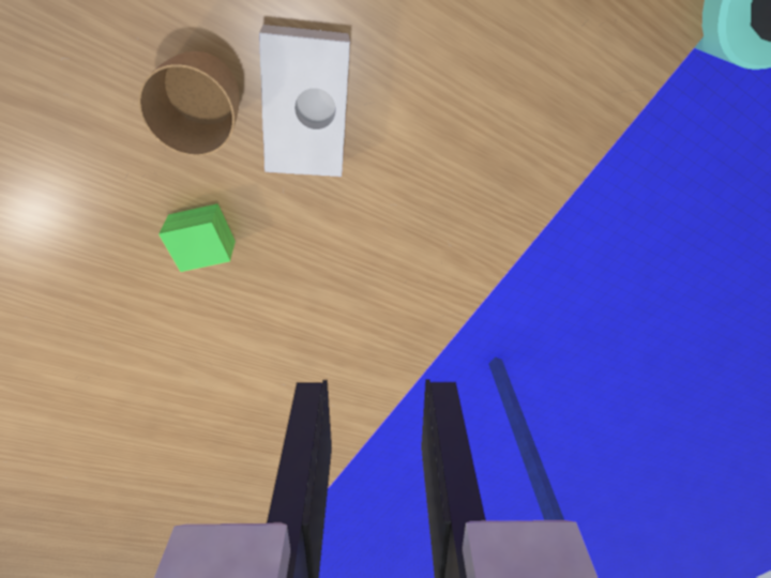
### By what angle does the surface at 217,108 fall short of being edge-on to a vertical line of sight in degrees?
90 deg

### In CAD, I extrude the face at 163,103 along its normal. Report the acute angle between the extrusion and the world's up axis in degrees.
83 deg

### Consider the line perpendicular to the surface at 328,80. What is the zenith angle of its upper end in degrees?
0 deg

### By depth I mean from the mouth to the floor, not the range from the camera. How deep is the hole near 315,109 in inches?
0.5 inches

